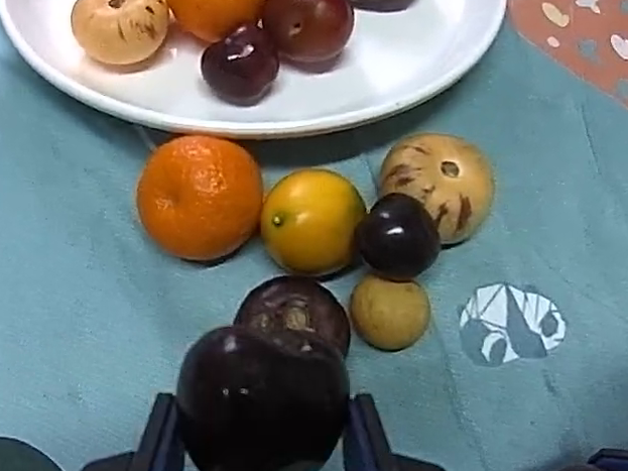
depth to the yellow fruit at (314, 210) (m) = 0.21
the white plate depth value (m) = 0.28
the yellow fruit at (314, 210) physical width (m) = 0.03
